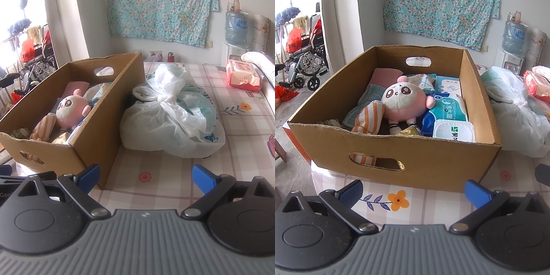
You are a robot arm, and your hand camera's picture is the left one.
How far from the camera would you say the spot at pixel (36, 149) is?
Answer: The camera is 22 cm from the spot at pixel (36, 149).
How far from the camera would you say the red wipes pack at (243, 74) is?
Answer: The camera is 41 cm from the red wipes pack at (243, 74).
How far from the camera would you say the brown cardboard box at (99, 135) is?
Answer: The camera is 25 cm from the brown cardboard box at (99, 135).
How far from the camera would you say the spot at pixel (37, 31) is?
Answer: The camera is 213 cm from the spot at pixel (37, 31).
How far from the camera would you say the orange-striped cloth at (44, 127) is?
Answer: The camera is 33 cm from the orange-striped cloth at (44, 127).
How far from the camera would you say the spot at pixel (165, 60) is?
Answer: The camera is 195 cm from the spot at pixel (165, 60).
